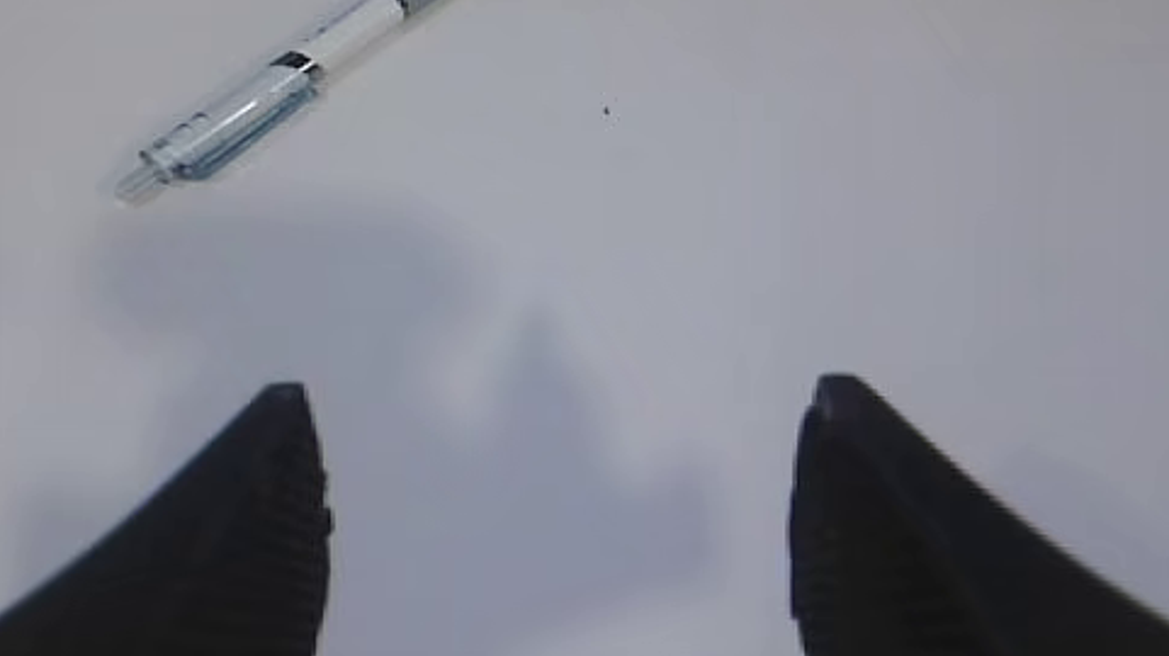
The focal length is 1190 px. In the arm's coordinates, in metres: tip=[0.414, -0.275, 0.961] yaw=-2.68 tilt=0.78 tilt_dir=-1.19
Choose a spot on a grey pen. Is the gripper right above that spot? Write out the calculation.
Grey pen: pixel (217, 134)
Going straight down, the gripper lands at: (480, 521)
Error right in the picture: about -0.072 m
Error up in the picture: about 0.100 m
Picture right, in the arm's axes = (cos(yaw), sin(yaw)) = (cos(-2.68), sin(-2.68)) = (-0.895, -0.445)
Picture up, in the arm's axes = (-sin(yaw), cos(yaw)) = (0.445, -0.895)
Move = error right * picture right + error up * picture up = -0.072 * (-0.895, -0.445) + 0.100 * (0.445, -0.895) = (0.109, -0.057) m
New position = tip + move = (0.414, -0.275) + (0.109, -0.057) = (0.523, -0.332) m
Length of the move = sqrt(0.109^2 + (-0.057)^2) = 0.123 m
Lined up (within 0.02 m)? 0.123 >= 0.02, so no
